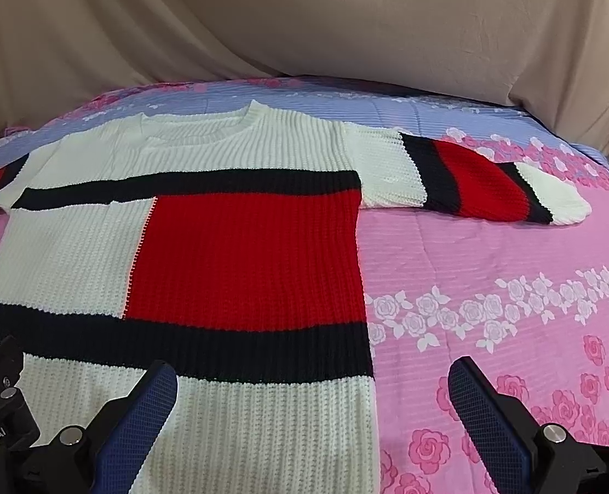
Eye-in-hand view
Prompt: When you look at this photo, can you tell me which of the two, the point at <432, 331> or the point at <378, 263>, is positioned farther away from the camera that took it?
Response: point at <378, 263>

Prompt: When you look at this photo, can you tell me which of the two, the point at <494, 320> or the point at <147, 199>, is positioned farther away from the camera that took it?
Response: point at <147, 199>

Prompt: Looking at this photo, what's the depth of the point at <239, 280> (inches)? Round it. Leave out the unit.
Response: 12

